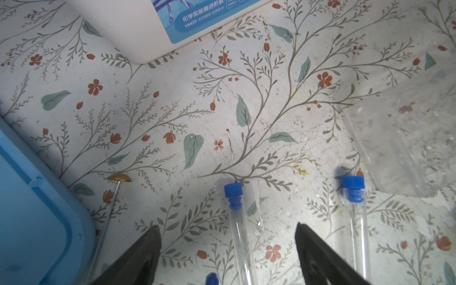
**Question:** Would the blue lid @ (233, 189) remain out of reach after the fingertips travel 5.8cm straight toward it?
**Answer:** No.

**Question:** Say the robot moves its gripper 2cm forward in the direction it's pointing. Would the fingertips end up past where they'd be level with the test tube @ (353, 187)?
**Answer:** No.

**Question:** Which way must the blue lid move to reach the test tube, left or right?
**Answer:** Right.

